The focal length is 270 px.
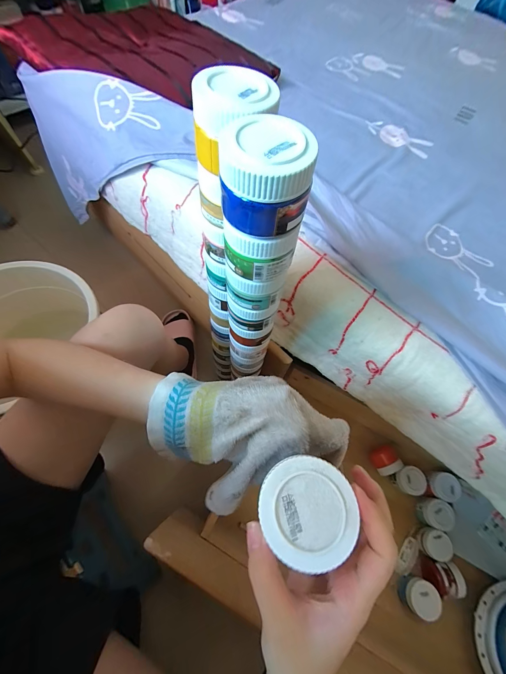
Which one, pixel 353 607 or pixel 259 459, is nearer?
pixel 353 607

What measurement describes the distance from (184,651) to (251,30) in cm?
154.0

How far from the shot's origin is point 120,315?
14.15 inches

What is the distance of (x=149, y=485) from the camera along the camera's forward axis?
77.1cm

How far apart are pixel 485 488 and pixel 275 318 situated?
0.43 metres

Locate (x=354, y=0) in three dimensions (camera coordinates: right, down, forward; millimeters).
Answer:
(342, -1138, 916)

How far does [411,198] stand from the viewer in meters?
0.53

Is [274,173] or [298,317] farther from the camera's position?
[298,317]

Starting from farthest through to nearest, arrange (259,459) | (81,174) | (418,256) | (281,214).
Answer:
(81,174), (418,256), (259,459), (281,214)

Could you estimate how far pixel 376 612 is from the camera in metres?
0.54

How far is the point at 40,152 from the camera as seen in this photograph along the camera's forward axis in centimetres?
100.5

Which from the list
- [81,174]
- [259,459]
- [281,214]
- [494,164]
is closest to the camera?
[281,214]

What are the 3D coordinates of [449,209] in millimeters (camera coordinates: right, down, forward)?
(384, -249, 528)

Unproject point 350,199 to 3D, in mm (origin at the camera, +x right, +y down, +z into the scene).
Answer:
(186, -262, 515)

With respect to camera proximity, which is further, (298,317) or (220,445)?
(298,317)

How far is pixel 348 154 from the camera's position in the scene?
582mm

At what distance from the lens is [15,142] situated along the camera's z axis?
3.265ft

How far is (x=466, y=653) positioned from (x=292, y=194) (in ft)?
2.98

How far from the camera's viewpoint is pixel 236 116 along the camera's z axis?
0.18 metres

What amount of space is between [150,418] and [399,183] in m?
0.62

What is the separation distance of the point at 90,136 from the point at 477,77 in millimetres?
1055

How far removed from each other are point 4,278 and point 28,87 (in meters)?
0.41

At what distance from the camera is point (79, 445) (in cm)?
37.3
